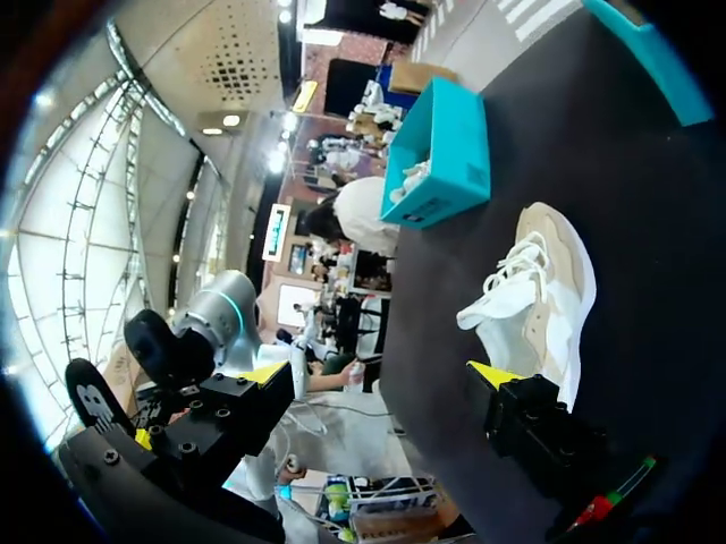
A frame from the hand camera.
Please report the distance between the lens and pixel (328, 76). In cm, please.
420.7cm

What is the distance between the camera and the shoe at (539, 300) in cm?
19.4cm

How far back from the lens is pixel (454, 460) in cm?
38.1cm

What's the distance to pixel (540, 201) from the camera position in cm?
29.6cm

Who is nearer to the camera, pixel (351, 332) or pixel (188, 203)?
pixel (351, 332)

Tell me which of pixel (507, 155) and pixel (379, 187) sits nearer to the lens.
pixel (507, 155)

Between pixel (351, 332) and the shoe at (539, 300), how far is it in cm?
137.0cm

